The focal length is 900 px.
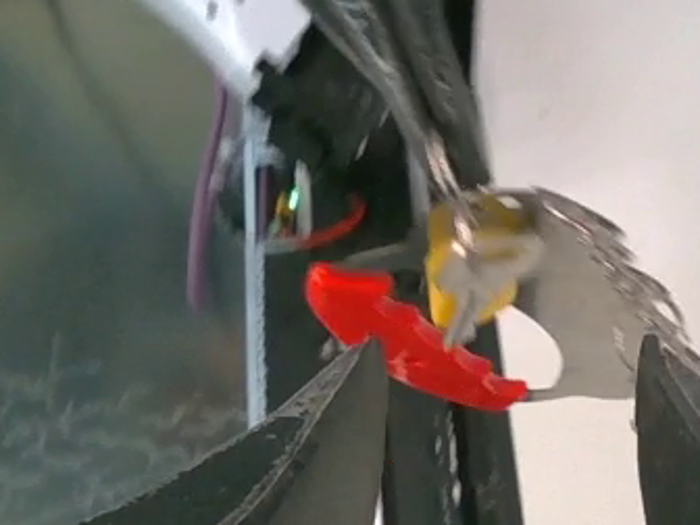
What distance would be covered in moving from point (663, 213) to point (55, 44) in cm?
49.5

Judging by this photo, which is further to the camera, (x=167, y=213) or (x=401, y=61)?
(x=167, y=213)

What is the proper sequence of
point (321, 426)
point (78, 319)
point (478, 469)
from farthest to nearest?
point (78, 319)
point (478, 469)
point (321, 426)

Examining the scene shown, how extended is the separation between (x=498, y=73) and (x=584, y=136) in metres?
0.083

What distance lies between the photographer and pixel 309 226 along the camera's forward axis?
2.063 feet

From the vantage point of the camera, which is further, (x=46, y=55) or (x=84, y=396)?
(x=46, y=55)

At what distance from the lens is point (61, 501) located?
0.602 m

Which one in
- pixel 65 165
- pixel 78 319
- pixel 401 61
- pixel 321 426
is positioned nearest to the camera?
pixel 321 426

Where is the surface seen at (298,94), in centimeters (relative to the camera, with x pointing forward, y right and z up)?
(50.7, -2.6, 9.2)

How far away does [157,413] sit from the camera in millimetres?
608

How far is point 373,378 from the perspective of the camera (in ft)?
0.445

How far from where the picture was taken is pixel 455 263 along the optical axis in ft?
0.638

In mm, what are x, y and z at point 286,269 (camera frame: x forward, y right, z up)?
(625, -40, -5)

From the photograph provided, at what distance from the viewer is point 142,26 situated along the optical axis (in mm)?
745

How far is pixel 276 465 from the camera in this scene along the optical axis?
9.6cm

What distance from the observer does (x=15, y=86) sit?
754mm

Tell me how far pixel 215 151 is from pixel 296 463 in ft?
1.966

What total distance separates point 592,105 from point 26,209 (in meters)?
0.416

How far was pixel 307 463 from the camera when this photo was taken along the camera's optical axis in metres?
0.096

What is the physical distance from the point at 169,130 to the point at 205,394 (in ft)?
0.685

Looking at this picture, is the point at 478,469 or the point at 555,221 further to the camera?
the point at 478,469

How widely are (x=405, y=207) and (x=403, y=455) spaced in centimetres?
16.7

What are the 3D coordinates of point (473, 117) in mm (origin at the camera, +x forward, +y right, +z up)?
(193, 27, 31)
